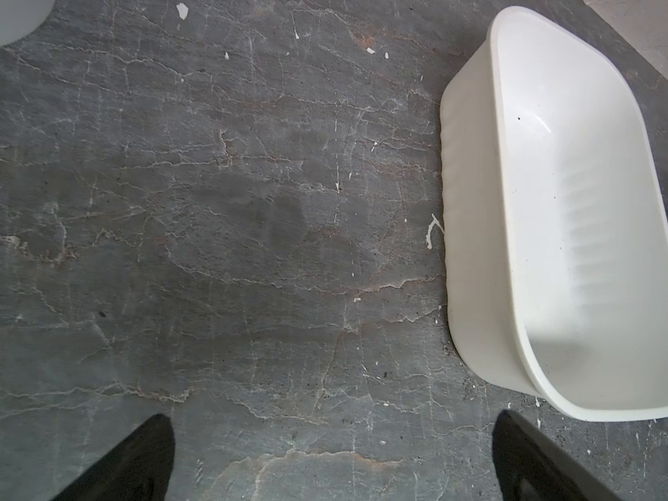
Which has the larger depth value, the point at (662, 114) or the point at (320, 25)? point at (662, 114)
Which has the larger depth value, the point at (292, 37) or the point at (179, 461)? point at (292, 37)
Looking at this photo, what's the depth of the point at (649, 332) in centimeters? 23.1
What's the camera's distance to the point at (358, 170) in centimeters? 22.6
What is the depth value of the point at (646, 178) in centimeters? 24.9
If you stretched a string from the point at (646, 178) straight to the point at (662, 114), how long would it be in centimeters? 30.4
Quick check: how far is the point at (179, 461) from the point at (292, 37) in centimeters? 24.6
